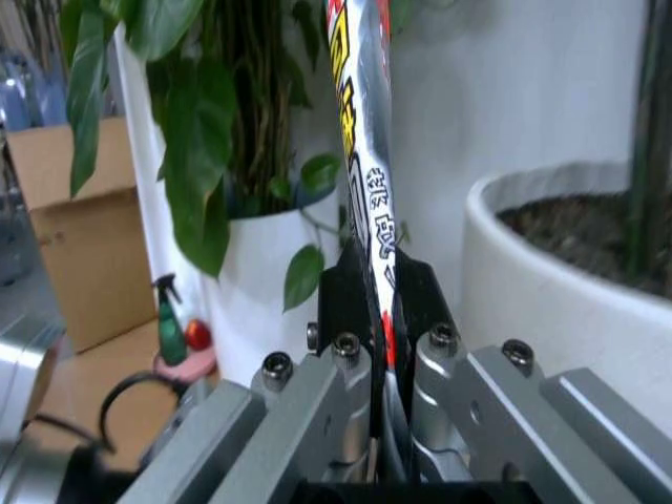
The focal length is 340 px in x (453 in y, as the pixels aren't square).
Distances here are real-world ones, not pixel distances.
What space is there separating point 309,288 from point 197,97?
28.6cm

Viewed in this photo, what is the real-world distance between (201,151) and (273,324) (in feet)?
1.18

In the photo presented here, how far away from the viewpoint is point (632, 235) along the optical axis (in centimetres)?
32.2

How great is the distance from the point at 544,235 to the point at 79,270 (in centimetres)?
127.2

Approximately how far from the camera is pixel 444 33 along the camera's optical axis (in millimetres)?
811

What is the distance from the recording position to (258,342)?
2.609ft

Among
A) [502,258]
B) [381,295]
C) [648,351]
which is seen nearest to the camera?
[381,295]

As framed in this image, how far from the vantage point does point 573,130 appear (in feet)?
2.15

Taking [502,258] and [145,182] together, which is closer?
[502,258]

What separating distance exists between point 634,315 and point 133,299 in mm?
1363

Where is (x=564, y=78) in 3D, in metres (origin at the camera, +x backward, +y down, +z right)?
(-0.650, -0.259, 0.451)

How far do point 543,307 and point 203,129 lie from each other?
1.582 ft

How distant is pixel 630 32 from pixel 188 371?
3.829ft

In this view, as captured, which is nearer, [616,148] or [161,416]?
[616,148]

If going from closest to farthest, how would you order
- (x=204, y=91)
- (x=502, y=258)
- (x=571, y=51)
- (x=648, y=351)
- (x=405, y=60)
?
(x=648, y=351), (x=502, y=258), (x=204, y=91), (x=571, y=51), (x=405, y=60)

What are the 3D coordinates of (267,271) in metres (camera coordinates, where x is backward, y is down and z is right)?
(-0.737, 0.025, -0.141)

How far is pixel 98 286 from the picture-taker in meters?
1.14

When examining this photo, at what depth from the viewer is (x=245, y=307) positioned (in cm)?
77.0

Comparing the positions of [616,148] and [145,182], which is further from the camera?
[145,182]

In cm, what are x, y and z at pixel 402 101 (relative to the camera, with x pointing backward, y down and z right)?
(-94.2, -32.2, 19.6)

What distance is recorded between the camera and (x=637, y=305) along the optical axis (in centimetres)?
19.9

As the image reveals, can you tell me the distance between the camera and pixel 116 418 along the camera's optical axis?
0.94 metres

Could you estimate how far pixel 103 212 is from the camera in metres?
1.09
